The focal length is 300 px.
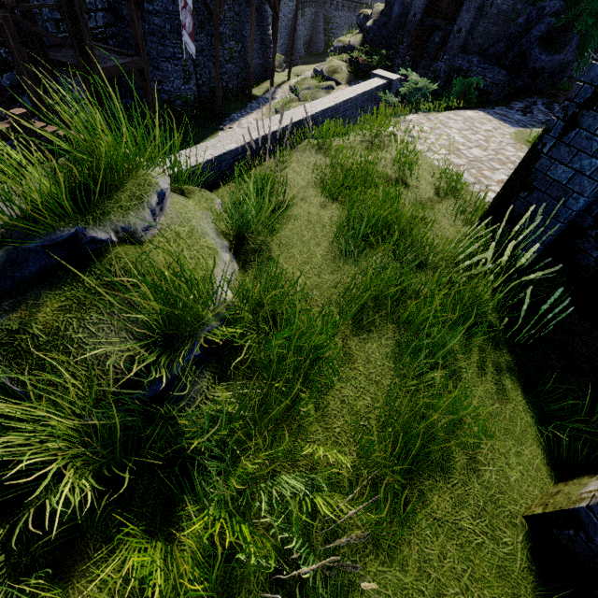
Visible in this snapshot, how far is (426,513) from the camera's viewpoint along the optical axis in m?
2.21

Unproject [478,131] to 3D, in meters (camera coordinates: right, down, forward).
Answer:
(5.44, -5.07, 9.05)

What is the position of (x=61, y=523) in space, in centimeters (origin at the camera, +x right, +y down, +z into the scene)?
(-148, 140, 186)

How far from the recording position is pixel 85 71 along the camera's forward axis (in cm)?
1114

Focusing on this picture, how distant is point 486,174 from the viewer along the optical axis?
6.82 m

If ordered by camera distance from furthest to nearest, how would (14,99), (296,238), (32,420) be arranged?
1. (14,99)
2. (296,238)
3. (32,420)

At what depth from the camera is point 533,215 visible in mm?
4168

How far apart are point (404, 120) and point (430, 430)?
9512 millimetres

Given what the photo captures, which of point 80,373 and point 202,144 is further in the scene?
point 202,144

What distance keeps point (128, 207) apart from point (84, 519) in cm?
234

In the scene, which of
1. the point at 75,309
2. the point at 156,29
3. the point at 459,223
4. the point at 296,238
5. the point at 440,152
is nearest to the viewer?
the point at 75,309

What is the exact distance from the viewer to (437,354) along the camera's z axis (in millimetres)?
2961

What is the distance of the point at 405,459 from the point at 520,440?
1130mm

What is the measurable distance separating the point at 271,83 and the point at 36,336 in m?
26.4

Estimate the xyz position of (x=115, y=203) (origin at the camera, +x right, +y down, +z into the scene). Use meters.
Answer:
(-1.63, -0.85, 2.66)

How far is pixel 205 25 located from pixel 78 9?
9305 millimetres

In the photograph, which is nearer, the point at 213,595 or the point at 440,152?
the point at 213,595

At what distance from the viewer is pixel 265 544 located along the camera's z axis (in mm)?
1853

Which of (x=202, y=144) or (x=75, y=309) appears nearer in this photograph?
(x=75, y=309)

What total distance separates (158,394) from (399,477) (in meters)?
1.93

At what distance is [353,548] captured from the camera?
6.59 ft

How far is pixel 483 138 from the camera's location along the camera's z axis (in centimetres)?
862

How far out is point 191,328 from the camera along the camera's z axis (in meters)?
2.46
